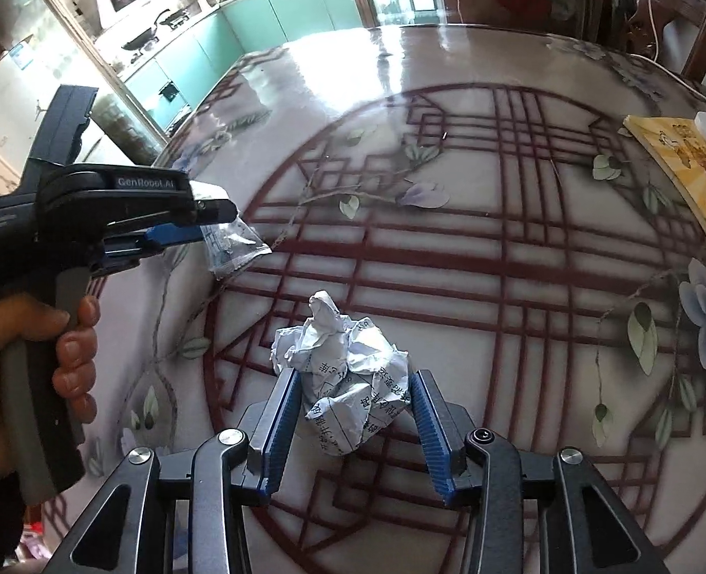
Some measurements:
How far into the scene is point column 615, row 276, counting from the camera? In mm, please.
144

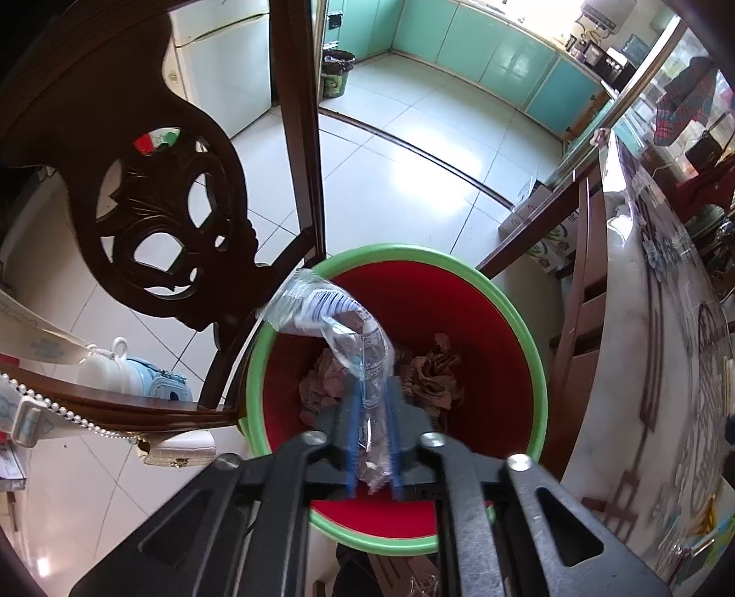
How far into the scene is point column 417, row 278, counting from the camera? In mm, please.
246

